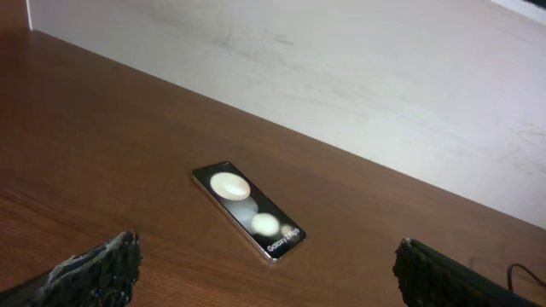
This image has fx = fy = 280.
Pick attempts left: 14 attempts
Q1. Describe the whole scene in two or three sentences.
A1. A dark, flat, phone-like rectangle with pale round spots lies on a brown wooden surface in front of a plain whitish wall. Two dark, textured gripper fingers reach in from the lower corners, and a bit of black cable shows at the right edge.

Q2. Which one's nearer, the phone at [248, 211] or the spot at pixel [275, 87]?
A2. The phone at [248, 211].

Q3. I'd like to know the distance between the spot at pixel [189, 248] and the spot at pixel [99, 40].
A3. ~0.546 m.

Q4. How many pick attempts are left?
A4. 14 attempts

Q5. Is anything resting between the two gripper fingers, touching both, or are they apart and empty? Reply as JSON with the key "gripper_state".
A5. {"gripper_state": "apart and empty"}

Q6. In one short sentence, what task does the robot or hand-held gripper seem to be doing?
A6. It seems to be getting ready to pick up the object lying on the table.

